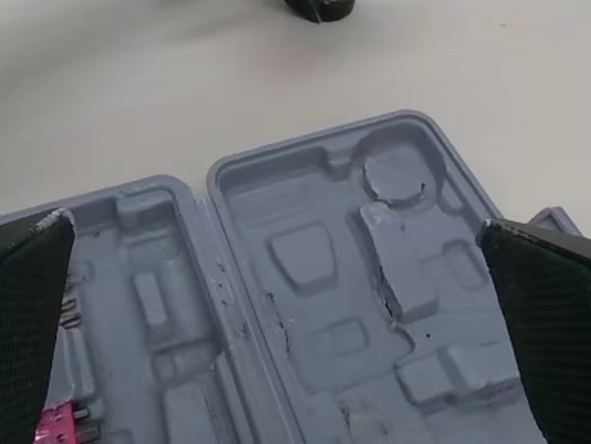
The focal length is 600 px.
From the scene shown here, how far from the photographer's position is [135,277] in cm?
26.0

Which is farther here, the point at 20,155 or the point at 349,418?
the point at 20,155

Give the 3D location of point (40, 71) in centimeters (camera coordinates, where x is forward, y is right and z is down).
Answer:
(33.7, -15.1, -8.9)

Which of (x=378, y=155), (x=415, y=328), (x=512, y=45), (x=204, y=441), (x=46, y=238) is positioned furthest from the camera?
(x=512, y=45)

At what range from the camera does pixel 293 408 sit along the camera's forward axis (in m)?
0.23

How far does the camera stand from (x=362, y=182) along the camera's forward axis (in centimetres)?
29.7

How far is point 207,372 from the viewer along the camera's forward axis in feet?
0.79

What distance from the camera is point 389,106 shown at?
33.5cm

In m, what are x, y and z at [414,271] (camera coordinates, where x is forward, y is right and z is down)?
(0.263, 0.050, 0.021)

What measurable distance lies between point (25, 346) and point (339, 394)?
18.1 cm

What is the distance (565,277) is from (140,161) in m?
0.25

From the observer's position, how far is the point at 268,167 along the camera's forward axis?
291 millimetres

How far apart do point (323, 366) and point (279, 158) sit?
100mm

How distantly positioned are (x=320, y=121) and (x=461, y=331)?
0.436 ft

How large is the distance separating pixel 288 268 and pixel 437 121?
125 millimetres

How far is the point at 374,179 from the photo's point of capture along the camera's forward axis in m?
0.29

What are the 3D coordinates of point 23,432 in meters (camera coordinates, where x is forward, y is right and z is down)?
(0.075, -0.035, 0.027)

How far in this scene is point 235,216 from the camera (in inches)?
11.13

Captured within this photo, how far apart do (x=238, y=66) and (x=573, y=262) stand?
11.44 inches

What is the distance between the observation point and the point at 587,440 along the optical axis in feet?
0.26

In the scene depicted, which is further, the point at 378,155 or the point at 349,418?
the point at 378,155

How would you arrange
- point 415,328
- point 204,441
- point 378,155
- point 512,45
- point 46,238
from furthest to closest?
point 512,45 > point 378,155 > point 415,328 > point 204,441 > point 46,238

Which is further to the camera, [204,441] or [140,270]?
[140,270]
